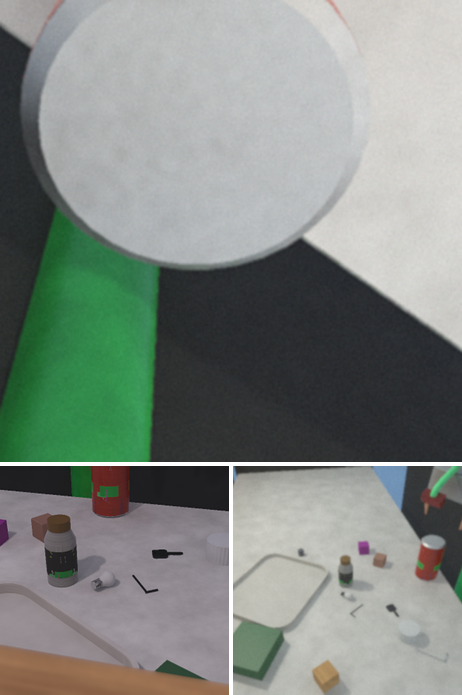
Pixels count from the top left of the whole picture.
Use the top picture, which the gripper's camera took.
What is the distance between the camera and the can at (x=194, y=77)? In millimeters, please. 140 mm
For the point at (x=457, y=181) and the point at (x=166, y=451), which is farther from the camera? The point at (x=166, y=451)
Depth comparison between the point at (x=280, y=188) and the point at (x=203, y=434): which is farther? The point at (x=203, y=434)
